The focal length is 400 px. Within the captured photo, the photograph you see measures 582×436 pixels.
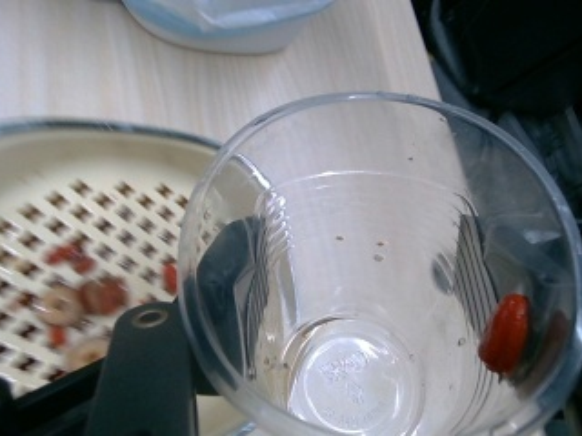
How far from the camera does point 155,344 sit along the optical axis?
6.6cm

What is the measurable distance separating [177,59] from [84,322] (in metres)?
0.262

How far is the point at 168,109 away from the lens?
13.44 inches

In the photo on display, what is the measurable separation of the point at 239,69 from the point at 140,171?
220mm

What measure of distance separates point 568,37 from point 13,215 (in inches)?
68.68

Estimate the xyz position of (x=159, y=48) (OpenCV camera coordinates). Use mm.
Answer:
(-114, -149, 355)

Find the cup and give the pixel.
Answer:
(379, 273)

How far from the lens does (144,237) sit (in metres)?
0.199

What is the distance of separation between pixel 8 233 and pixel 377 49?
1.501 ft

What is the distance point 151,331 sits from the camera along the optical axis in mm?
69

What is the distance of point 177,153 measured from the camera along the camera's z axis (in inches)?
7.93

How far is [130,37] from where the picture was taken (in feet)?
1.134

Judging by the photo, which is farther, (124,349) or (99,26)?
(99,26)

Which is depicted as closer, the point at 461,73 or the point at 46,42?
the point at 46,42

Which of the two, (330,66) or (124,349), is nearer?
(124,349)

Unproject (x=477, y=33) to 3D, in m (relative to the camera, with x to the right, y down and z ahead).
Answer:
(0.786, -0.779, 1.593)

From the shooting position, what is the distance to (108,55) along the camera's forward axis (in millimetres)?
333

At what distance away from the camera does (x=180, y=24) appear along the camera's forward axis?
32.0 cm
